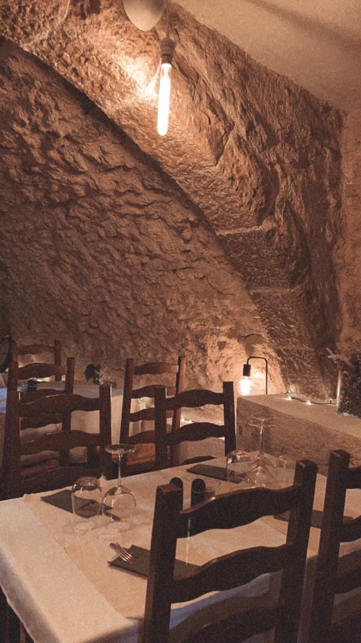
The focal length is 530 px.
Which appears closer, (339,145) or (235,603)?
(235,603)

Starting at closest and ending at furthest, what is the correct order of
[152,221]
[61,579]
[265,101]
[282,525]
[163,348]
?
[61,579]
[282,525]
[265,101]
[152,221]
[163,348]

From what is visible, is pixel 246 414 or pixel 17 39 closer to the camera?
pixel 17 39

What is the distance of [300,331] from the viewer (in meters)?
2.98

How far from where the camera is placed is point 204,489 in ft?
5.05

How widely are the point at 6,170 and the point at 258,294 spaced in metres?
2.04

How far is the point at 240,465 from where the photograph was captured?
1.83 m

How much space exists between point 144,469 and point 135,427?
1.23ft

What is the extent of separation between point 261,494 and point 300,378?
2.17m

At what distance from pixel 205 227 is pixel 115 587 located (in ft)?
7.91

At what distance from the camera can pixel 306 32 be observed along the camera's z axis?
228 cm

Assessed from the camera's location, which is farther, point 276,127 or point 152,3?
point 276,127

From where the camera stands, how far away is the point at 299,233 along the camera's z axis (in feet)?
9.07

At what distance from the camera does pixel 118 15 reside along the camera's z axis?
2.12 m

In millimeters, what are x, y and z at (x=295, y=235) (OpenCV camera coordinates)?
(594, -448, 2744)

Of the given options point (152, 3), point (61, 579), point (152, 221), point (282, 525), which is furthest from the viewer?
point (152, 221)

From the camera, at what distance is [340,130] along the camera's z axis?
2930mm

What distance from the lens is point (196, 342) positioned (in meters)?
3.87

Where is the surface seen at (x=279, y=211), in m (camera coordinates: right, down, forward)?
(0.50, -0.56, 2.68)

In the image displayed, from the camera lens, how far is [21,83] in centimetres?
292

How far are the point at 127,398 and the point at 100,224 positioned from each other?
146 centimetres

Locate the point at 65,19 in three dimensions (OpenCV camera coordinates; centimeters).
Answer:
(-45, -118, 207)

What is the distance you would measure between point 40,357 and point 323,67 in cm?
413
